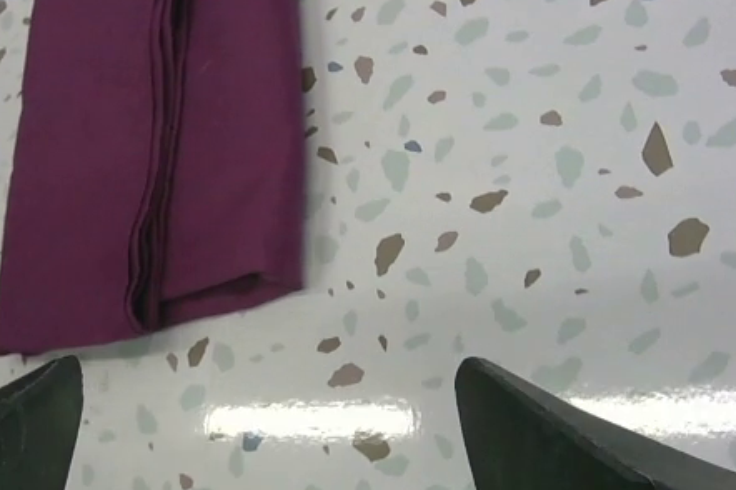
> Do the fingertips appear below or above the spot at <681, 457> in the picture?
above
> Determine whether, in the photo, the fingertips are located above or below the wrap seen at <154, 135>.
below
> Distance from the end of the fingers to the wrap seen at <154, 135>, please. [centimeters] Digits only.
31.7
